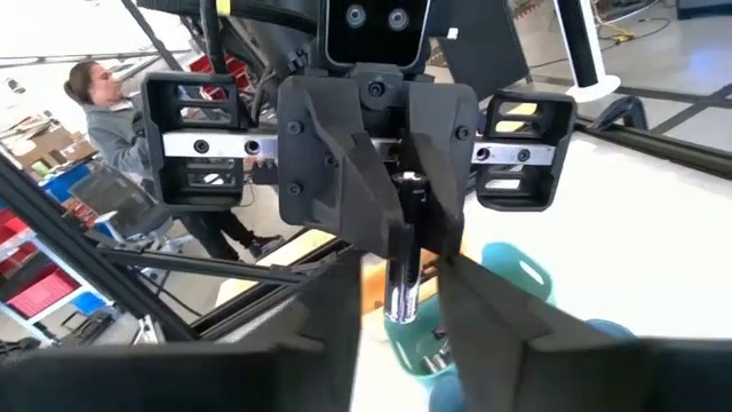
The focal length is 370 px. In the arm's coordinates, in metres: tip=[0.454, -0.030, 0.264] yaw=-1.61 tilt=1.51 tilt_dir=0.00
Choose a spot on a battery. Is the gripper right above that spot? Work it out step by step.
Battery: pixel (399, 258)
Going straight down, the gripper lands at: (398, 267)
Error right in the picture ≈ 0.002 m
Error up in the picture ≈ -0.001 m
Picture right, in the arm's axes = (cos(yaw), sin(yaw)) = (cos(-1.61), sin(-1.61)) = (-0.039, -0.999)
Picture up, in the arm's axes = (-sin(yaw), cos(yaw)) = (0.999, -0.039)
Move = error right × picture right + error up × picture up = 0.002 × (-0.039, -0.999) + (-0.001) × (0.999, -0.039) = (-0.001, -0.002) m
New position = tip + move = (0.454, -0.030) + (-0.001, -0.002) = (0.453, -0.032) m
Length of the move = √((-0.001)² + (-0.002)²) = 0.002 m
Lined up (within 0.02 m)? 0.002 < 0.02, so yes
